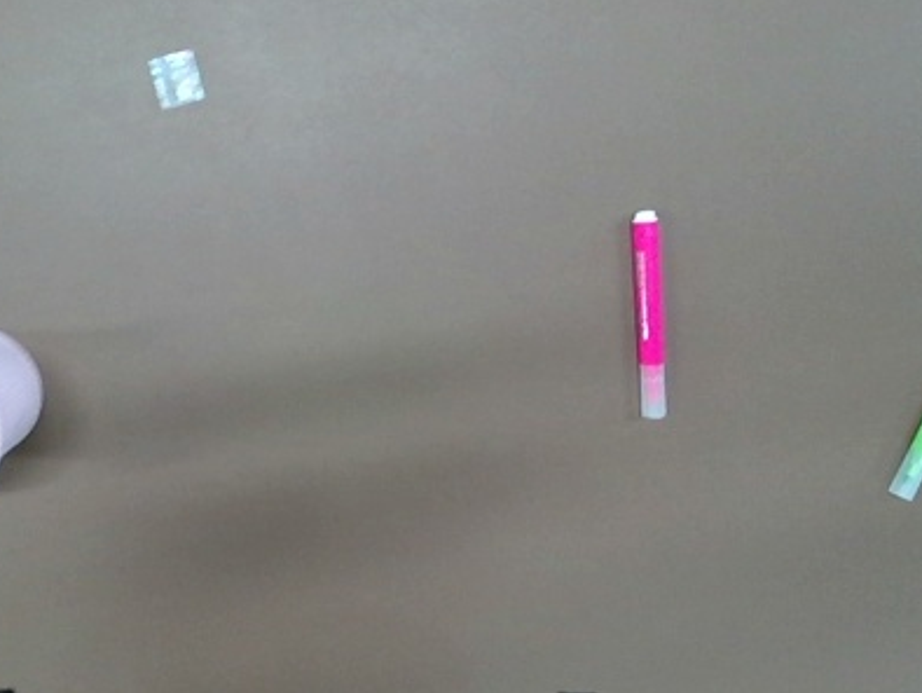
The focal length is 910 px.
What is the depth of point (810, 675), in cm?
63.8
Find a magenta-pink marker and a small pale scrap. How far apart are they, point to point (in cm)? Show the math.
Magenta-pink marker: pixel (644, 225), depth ≈ 55.8 cm
Small pale scrap: pixel (176, 73), depth ≈ 52.7 cm
Offset across the image ≈ 29.5 cm
Depth offset = 55.8 − 52.7 = 3.1 cm
Total distance = √(offset across the image² + depth offset²) = √(29.5² + 3.1²) = 29.7 cm
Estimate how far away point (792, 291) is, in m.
0.577
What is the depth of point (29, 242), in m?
0.543
